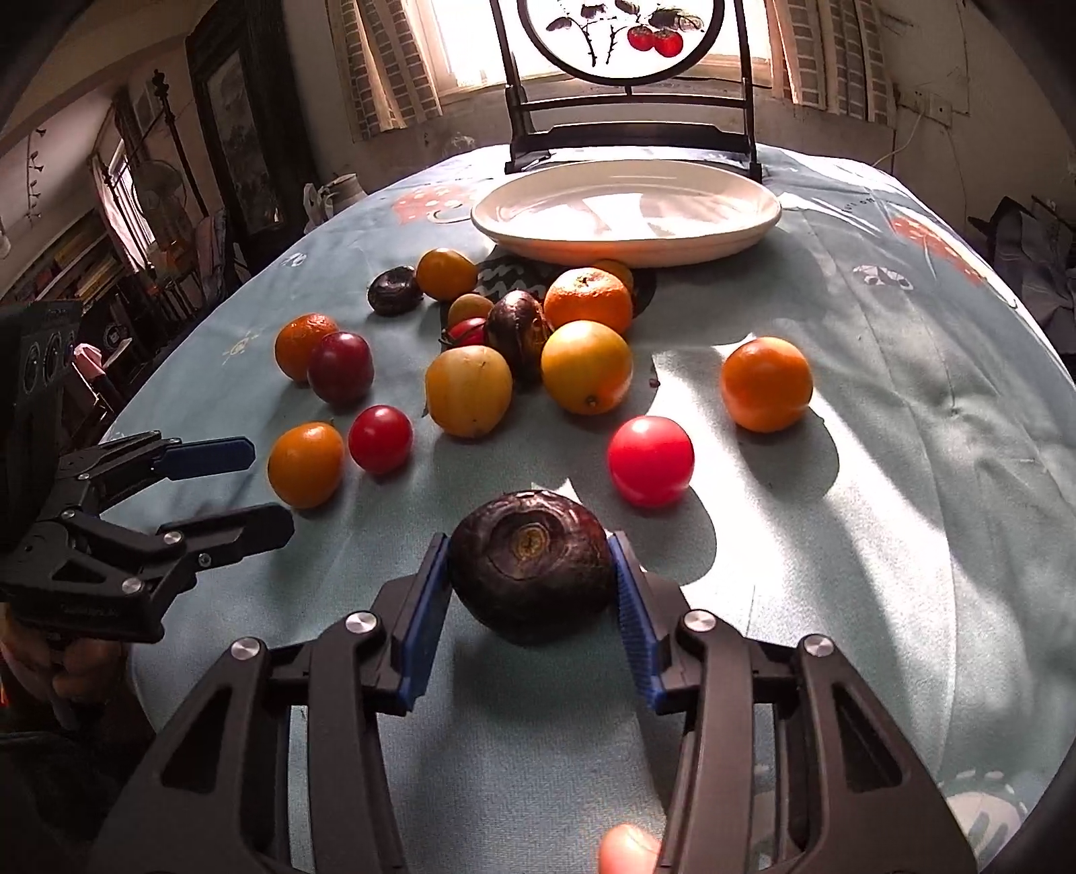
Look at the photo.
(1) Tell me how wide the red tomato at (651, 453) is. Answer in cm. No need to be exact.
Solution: ~3 cm
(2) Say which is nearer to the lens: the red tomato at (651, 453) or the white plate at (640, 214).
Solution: The red tomato
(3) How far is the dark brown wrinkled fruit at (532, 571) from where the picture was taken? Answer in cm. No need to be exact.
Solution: ~10 cm
